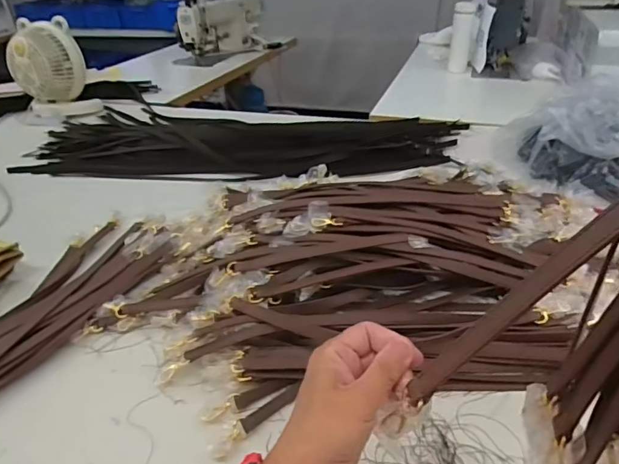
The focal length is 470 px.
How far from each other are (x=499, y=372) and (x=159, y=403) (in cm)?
40.6

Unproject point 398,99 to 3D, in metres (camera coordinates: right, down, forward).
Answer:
(0.318, -0.474, 1.700)

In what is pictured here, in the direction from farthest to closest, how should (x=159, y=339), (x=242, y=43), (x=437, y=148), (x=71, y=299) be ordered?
(x=242, y=43), (x=437, y=148), (x=71, y=299), (x=159, y=339)

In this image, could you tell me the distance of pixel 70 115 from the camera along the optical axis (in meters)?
1.365

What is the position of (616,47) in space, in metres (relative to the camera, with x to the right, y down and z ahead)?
(0.721, -0.433, 1.121)

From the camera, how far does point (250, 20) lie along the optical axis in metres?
2.029

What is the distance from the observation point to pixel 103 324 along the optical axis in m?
0.668

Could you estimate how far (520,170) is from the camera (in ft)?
3.323

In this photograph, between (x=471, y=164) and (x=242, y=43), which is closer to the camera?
(x=471, y=164)

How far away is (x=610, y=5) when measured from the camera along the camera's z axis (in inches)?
53.75

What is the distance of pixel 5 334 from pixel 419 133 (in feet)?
2.968

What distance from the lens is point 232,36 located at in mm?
2019

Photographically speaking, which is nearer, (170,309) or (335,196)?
(170,309)

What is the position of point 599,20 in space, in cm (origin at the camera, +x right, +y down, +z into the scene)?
(84.0, -61.3, 138.3)

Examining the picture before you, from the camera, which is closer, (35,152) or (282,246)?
(282,246)

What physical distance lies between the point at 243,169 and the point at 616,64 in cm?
92.0

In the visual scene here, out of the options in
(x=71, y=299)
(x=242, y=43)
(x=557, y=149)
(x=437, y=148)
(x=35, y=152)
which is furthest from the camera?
(x=242, y=43)

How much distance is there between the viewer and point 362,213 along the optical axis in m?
0.736

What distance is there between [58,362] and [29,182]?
0.604 m

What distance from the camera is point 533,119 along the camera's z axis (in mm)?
1041

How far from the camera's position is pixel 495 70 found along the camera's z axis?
160.6 cm

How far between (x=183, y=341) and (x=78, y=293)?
0.808 feet

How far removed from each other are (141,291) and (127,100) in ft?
3.074
